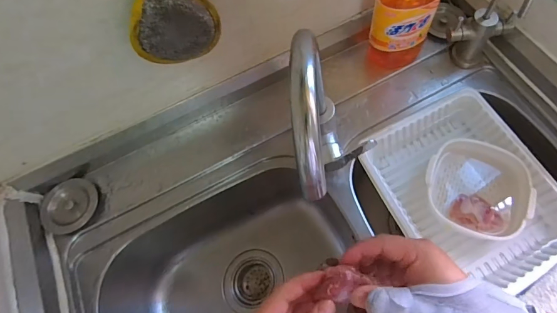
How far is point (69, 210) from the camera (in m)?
0.55
